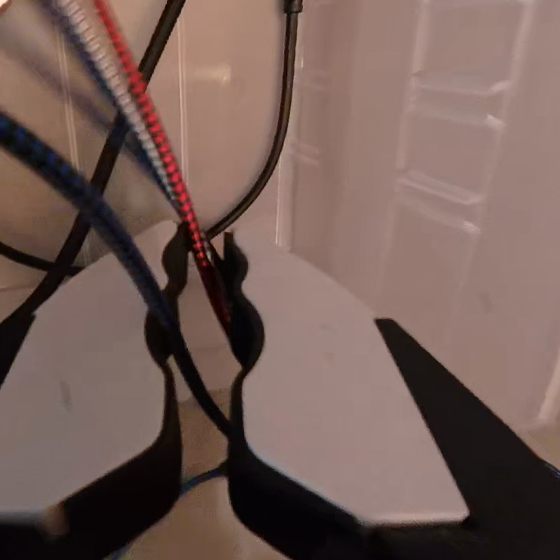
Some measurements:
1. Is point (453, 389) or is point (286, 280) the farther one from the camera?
The farther one is point (286, 280).
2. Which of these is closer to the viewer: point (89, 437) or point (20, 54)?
point (89, 437)
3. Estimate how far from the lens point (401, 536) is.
Roughly 6.4 cm from the viewpoint.
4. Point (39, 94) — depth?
13.9 cm from the camera.
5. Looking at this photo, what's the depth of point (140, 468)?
I'd say 6.6 cm.
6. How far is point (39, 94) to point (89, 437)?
It's about 11.1 cm.
